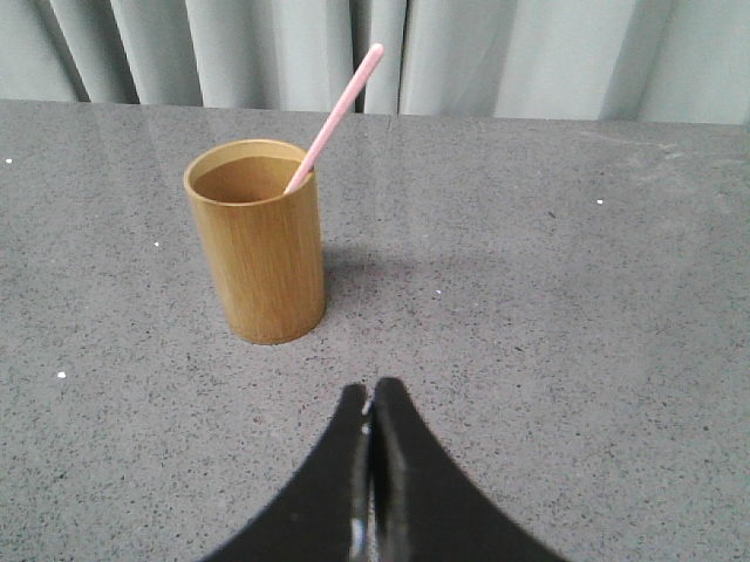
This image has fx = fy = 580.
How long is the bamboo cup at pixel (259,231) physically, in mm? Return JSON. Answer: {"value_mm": 146}
